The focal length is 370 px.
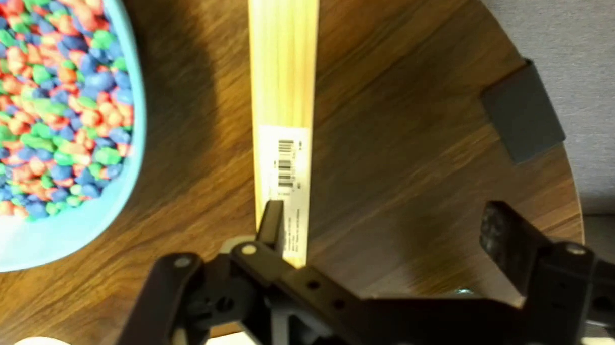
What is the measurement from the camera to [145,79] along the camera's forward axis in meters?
0.184

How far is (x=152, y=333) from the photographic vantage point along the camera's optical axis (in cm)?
8.2

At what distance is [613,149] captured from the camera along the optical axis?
89.2 centimetres

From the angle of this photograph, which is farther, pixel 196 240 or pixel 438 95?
pixel 196 240

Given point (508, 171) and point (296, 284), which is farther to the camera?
point (508, 171)

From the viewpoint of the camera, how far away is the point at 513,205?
0.220 metres

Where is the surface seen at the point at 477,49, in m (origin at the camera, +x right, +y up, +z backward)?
(0.080, 0.058, -0.173)

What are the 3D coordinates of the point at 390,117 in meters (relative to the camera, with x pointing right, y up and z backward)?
(0.043, 0.029, -0.191)

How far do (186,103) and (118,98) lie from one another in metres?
0.060

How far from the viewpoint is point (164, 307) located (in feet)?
0.293

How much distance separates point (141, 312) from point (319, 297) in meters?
0.042

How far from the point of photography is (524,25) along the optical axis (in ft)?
2.520

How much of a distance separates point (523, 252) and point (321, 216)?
11.8 cm

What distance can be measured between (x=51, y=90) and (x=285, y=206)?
12.3cm

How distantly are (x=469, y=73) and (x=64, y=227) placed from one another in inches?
7.78

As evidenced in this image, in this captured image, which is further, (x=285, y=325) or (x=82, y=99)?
(x=82, y=99)

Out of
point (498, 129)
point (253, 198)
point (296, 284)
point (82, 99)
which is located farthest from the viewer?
point (253, 198)

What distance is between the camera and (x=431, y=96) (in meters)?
0.185

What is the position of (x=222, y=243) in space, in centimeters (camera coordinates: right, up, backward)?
(-5.5, -4.6, -23.8)

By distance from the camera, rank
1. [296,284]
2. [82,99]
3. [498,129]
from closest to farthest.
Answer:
[296,284] < [82,99] < [498,129]

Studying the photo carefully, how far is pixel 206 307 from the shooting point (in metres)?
0.111

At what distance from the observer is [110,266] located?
0.813 feet

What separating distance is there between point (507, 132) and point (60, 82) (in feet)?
0.694
